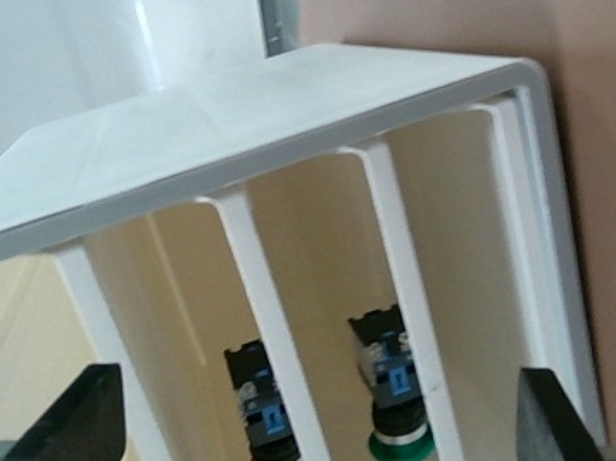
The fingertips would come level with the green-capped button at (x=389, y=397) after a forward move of 175 mm.
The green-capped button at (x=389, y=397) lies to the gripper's right.
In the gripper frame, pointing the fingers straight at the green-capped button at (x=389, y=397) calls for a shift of 24 mm to the right and 81 mm down.
